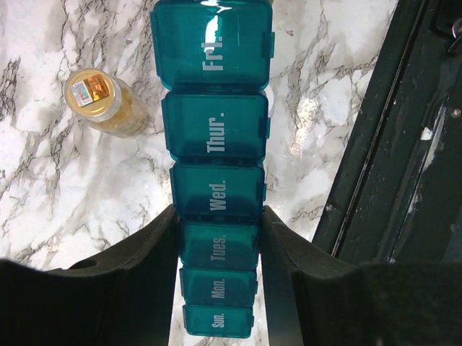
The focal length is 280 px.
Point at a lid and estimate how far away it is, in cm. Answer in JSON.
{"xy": [99, 109], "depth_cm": 21.9}
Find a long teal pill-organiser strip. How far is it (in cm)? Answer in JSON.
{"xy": [214, 45], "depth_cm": 9.8}
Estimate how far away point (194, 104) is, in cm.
10.7
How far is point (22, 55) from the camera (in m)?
0.303
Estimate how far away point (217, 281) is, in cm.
14.3
